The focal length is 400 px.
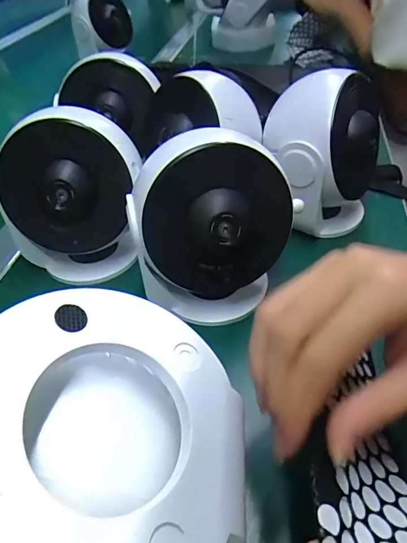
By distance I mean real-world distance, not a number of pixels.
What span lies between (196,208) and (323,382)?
5.16 inches

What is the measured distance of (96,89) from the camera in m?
0.36

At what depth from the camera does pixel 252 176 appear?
242mm

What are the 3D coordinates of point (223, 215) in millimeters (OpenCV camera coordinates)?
(11, -33, 233)

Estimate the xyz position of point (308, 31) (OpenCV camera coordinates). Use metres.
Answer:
(0.183, -0.419, 0.690)

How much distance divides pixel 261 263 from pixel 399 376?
0.12 m

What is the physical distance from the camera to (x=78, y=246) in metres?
0.30

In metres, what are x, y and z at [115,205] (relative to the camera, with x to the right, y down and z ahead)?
(-0.065, -0.049, 0.292)

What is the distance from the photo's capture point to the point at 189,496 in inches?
4.19

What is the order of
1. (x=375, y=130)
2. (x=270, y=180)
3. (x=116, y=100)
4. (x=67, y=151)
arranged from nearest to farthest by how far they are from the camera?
(x=270, y=180) < (x=67, y=151) < (x=375, y=130) < (x=116, y=100)

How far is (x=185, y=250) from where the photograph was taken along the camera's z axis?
244 millimetres

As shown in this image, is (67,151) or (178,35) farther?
(178,35)

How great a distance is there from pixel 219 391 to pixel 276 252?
0.462 ft

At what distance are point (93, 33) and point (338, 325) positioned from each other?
720 mm

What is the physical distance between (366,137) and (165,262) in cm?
19.3

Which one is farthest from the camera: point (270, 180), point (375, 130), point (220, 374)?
point (375, 130)

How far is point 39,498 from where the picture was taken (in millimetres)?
90

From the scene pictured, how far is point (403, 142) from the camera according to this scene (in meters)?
0.76

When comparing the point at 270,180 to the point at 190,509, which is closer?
the point at 190,509

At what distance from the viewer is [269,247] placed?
25.2 centimetres

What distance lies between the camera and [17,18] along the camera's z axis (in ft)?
4.63

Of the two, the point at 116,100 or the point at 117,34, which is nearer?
the point at 116,100

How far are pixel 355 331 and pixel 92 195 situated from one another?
0.698 feet
